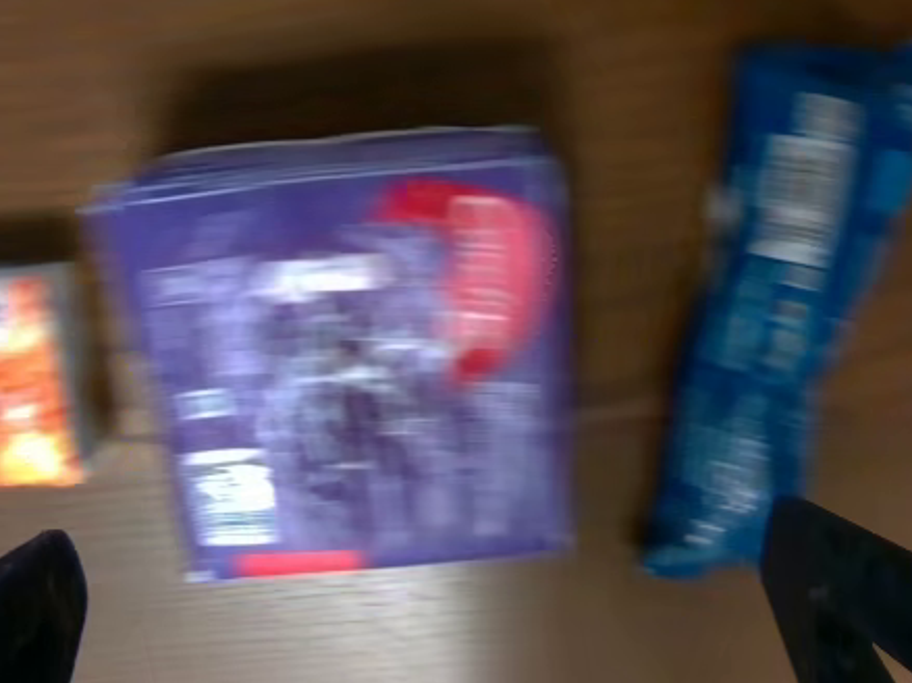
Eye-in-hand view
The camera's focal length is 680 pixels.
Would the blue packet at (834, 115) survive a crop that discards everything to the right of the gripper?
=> No.
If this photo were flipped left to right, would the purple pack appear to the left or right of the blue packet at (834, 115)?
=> Right.
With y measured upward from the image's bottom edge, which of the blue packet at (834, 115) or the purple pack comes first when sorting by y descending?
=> The blue packet.
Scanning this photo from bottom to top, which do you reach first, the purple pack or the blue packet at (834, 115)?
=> The purple pack.
